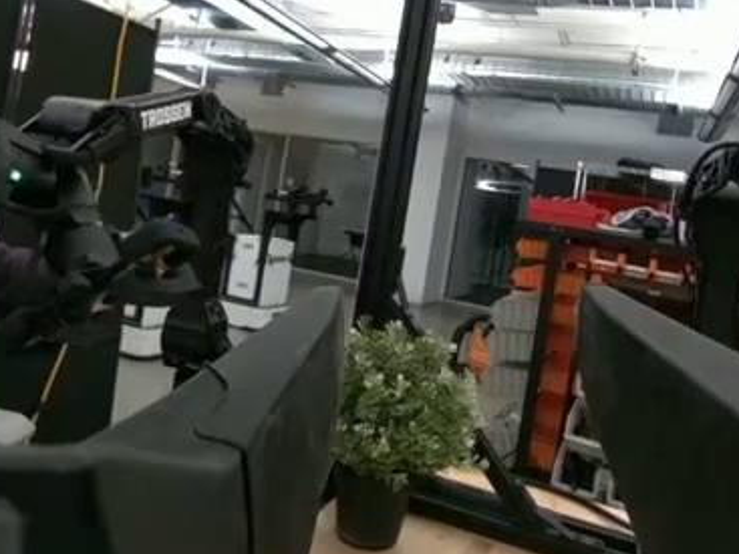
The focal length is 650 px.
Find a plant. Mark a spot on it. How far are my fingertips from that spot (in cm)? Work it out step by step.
Where the fingertips would meet: pixel (460, 311), depth ~ 10.9 cm
Plant: pixel (407, 401), depth ~ 58.7 cm
Forward = object depth - fingertip depth = 58.7 - 10.9 = 47.8 cm
Right of the fingertips ~ -0.1 cm
Down from the fingertips ~ 16.3 cm
Distance = sqrt(forward**2 + right**2 + down**2) = sqrt(47.8**2 + (-0.1)**2 + 16.3**2) = 50.5 cm
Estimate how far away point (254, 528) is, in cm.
6.3
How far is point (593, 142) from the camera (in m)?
5.344
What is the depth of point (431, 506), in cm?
70.3
